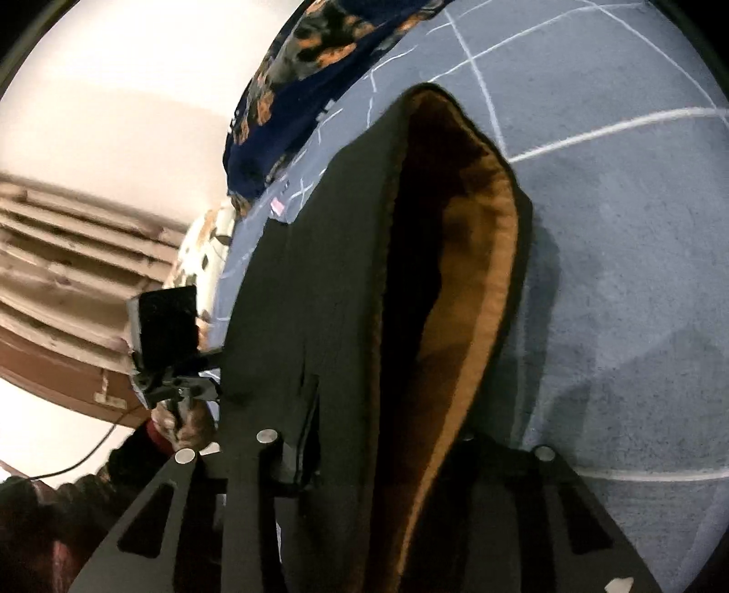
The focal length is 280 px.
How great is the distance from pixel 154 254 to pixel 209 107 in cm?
77.4

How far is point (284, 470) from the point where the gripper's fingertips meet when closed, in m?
0.06

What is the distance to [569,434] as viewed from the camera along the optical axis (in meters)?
0.06

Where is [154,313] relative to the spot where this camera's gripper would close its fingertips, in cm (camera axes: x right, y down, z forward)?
(-21.9, -3.4, 10.4)

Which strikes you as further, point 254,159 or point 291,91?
point 254,159

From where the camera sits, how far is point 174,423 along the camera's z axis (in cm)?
25.8

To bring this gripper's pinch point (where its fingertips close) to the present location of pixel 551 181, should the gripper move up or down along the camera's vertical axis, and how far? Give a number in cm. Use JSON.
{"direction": "up", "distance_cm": 8.9}

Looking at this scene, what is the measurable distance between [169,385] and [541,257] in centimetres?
27.3

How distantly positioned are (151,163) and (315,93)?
797 millimetres

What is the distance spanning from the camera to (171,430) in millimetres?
263

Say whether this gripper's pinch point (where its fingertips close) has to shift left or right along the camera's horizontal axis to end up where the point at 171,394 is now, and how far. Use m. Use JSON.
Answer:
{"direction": "left", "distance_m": 0.171}

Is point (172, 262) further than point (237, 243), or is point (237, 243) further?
point (172, 262)

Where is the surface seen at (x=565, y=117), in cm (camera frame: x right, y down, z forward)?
(9.2, -8.8, 7.9)

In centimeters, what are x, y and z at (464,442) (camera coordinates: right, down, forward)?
(3.3, 4.2, 7.9)

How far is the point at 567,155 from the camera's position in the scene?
80mm

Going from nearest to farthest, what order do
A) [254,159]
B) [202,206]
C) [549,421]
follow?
[549,421]
[254,159]
[202,206]

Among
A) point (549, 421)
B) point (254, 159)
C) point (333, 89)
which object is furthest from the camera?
point (254, 159)

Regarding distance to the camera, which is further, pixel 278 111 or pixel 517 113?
pixel 278 111

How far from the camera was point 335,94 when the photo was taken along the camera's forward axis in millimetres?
332

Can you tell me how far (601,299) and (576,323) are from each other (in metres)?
0.01

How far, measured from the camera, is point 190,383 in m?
0.20

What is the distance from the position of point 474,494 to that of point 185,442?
0.34 m

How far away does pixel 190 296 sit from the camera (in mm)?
284

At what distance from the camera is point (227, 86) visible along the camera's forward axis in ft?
1.51

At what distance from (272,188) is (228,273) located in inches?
10.68

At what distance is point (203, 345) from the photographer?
743 millimetres

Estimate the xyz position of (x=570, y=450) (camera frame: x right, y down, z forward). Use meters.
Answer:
(0.064, 0.044, 0.061)
